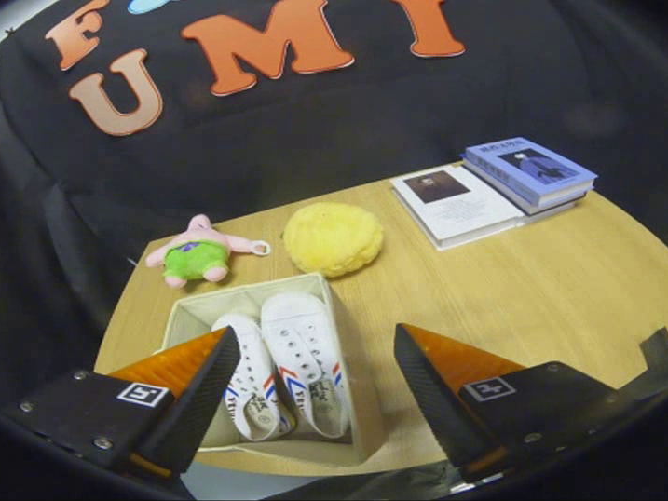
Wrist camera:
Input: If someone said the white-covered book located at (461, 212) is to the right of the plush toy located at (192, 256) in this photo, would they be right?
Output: Yes.
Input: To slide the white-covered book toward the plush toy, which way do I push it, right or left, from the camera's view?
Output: Left.
